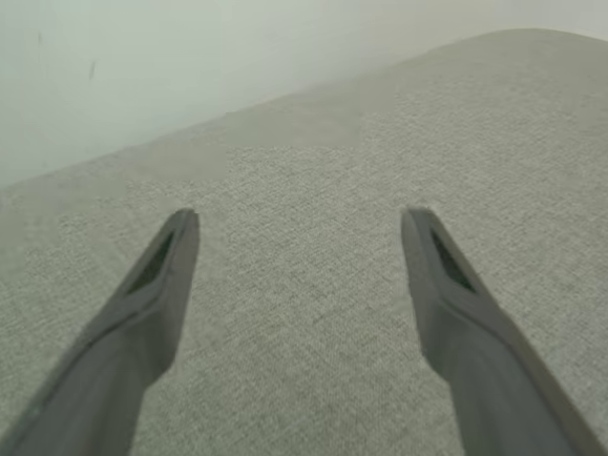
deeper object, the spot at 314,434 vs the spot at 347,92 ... spot at 347,92
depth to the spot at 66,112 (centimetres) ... 40.6
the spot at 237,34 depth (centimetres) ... 46.8
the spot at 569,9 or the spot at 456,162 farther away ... spot at 569,9
